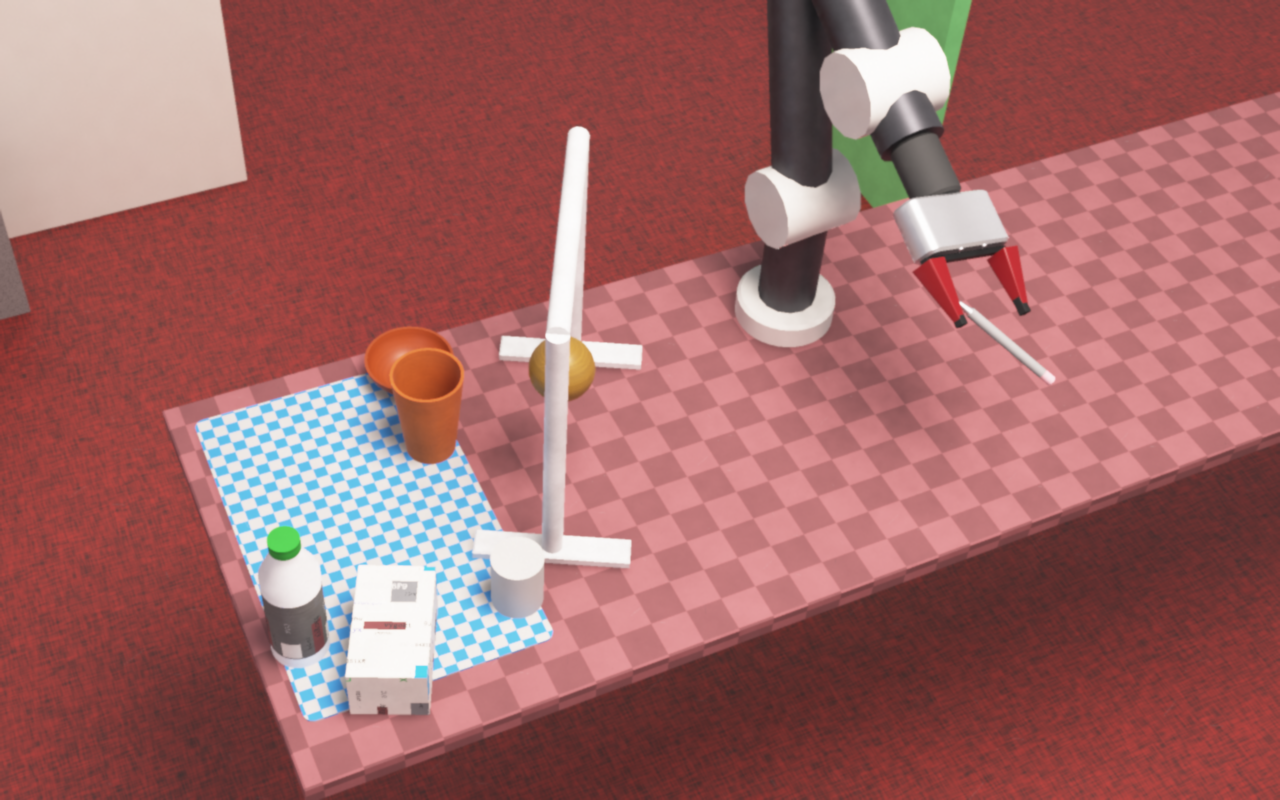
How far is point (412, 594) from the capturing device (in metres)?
1.605

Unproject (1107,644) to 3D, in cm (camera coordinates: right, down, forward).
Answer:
(73.7, 38.6, 266.0)

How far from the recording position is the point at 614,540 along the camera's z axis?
172.8 centimetres

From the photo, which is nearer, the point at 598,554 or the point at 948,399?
the point at 598,554

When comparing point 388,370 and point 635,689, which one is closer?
point 388,370

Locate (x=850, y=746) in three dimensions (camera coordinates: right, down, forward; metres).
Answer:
(0.313, 0.516, 2.510)

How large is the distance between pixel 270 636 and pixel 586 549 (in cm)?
32.7

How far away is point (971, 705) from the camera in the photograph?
8.431 feet

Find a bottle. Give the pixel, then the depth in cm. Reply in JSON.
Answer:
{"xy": [293, 600], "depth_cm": 153.8}

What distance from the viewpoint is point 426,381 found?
178.5cm

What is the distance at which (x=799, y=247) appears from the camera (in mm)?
1861

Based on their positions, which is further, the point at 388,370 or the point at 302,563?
the point at 388,370

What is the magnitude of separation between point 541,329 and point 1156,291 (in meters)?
0.749

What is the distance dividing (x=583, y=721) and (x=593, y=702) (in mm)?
36

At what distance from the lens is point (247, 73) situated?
3513 millimetres

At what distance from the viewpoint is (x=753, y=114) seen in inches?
138.34

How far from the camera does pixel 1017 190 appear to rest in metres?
2.160

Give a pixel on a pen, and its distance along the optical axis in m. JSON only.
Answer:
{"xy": [1008, 344], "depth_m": 1.599}

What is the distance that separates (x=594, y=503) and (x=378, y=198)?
164.3 centimetres
